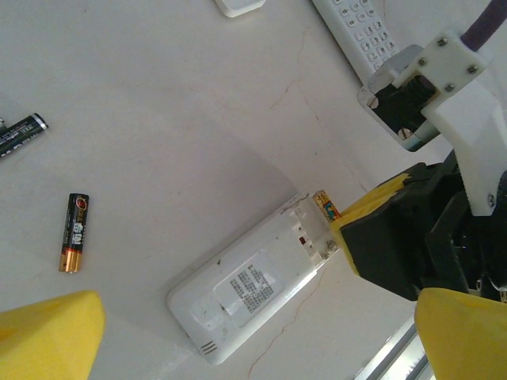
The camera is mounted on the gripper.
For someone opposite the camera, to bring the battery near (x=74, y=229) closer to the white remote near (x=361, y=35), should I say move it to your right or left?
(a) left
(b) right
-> a
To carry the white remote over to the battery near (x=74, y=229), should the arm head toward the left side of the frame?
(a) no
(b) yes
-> b
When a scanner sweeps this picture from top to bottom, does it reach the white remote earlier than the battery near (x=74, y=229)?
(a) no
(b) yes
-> b
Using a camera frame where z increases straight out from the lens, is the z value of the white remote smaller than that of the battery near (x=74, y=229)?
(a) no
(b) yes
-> a
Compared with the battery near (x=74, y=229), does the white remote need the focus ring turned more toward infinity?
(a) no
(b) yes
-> b
